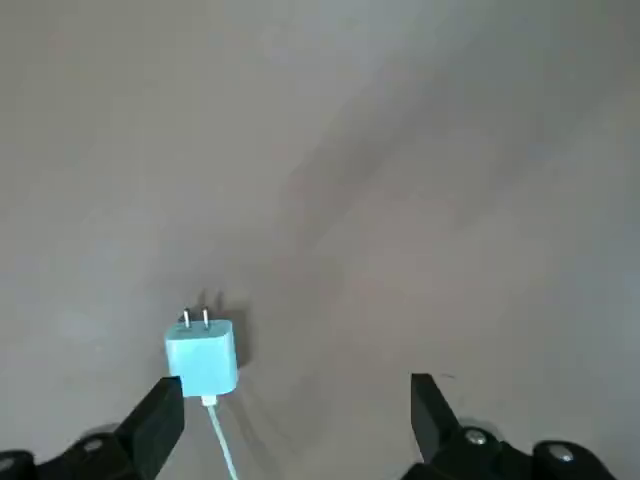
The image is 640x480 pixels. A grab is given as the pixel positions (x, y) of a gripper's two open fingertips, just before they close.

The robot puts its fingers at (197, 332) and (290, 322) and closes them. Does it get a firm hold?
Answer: No

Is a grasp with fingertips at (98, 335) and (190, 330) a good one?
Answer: No

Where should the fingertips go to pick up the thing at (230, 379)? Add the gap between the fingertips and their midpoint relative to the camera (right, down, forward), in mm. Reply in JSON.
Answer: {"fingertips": [[161, 348], [251, 339]], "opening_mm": 64, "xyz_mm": [-81, 72, 273]}

